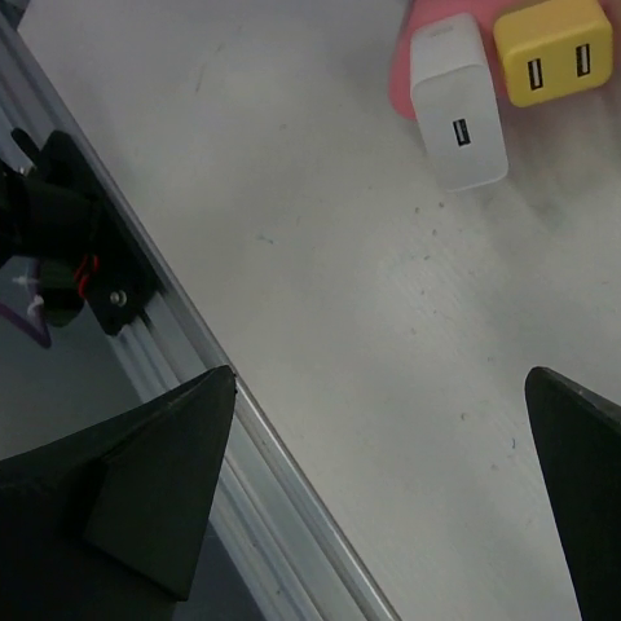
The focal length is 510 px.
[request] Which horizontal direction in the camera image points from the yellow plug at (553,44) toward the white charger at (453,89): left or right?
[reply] Left.
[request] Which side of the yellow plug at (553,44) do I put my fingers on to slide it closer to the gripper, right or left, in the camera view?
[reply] Right.
